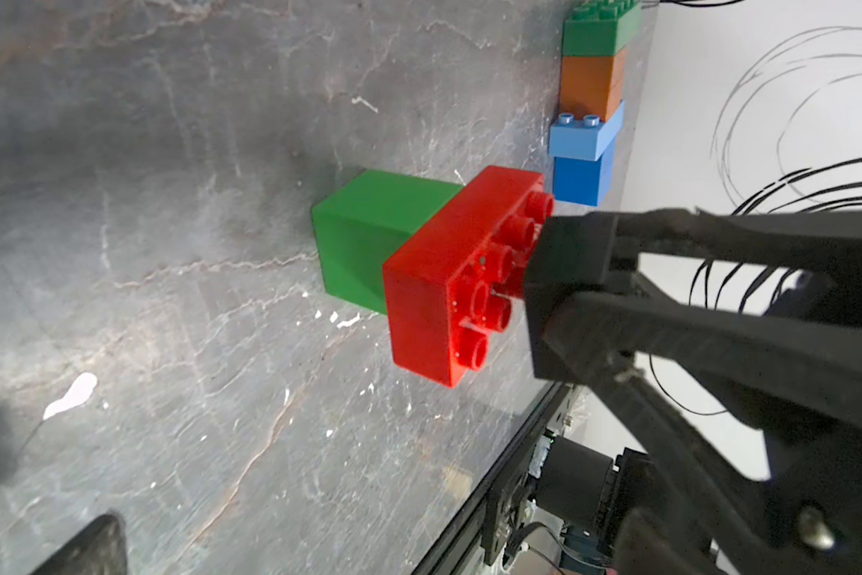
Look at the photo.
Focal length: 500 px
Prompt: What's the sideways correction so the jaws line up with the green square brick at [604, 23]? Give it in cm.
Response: right by 14.4 cm

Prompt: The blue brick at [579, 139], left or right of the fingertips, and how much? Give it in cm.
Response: right by 13.8 cm

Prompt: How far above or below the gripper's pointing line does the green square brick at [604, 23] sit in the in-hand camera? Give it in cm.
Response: up by 6.5 cm

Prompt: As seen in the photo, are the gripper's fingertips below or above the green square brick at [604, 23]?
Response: below

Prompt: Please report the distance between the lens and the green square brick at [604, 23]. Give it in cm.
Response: roughly 30.2 cm

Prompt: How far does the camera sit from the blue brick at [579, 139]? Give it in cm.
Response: roughly 32.5 cm

